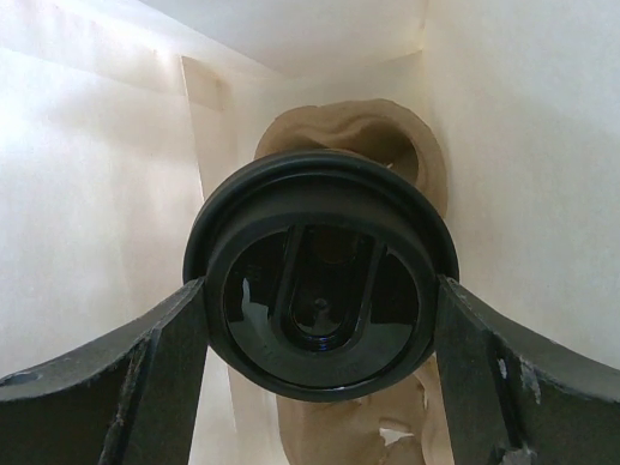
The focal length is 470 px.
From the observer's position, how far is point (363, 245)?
0.457 ft

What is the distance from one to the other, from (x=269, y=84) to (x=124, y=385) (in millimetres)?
216

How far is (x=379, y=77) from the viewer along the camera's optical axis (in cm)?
25.0

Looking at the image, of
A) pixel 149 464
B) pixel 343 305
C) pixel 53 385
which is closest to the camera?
pixel 53 385

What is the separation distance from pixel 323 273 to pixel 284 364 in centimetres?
3.4

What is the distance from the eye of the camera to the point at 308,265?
0.473 feet

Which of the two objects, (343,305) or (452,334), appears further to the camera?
(343,305)

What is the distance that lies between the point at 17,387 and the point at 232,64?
0.236 meters

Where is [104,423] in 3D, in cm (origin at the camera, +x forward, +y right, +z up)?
(7.8, -3.4, -3.2)

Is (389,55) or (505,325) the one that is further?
(389,55)

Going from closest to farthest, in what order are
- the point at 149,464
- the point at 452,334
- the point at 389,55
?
the point at 149,464 < the point at 452,334 < the point at 389,55

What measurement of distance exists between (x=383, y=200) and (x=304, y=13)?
15.9 cm

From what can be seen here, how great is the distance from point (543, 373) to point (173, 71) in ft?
0.878

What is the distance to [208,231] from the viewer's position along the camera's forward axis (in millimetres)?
149

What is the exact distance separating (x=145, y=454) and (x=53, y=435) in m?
0.035

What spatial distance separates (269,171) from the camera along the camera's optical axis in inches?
5.64

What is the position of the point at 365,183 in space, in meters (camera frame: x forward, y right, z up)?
(0.142, 0.017, 0.015)

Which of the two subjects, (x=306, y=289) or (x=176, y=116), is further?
(x=176, y=116)

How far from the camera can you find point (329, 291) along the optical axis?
0.480ft

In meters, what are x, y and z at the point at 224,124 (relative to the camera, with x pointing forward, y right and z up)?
(0.282, -0.051, 0.065)

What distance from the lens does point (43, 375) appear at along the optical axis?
7.9 cm

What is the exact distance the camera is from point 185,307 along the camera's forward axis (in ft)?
0.393

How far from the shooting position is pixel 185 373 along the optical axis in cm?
11.9
